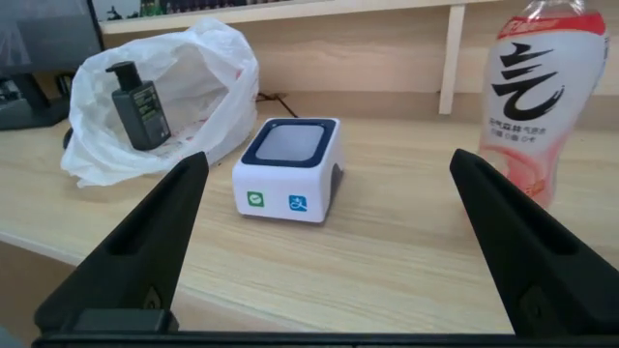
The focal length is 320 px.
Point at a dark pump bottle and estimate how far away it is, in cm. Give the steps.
Position in the image: (138, 106)
Opposite edges: (121, 62), (155, 147)
Size in the image = sqrt((155 - 121)^2 + (147 - 62)^2) = 92 px
True size ≈ 14.0 cm
Distance = focal length * true size / size in the image = 320 * 14.0 / 92 = 48.7 cm
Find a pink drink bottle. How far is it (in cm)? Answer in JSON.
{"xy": [528, 92], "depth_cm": 20.7}
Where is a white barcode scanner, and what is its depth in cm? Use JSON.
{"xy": [286, 181], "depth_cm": 31.0}
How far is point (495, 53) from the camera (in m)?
0.218
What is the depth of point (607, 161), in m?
0.362
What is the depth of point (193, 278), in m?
0.303
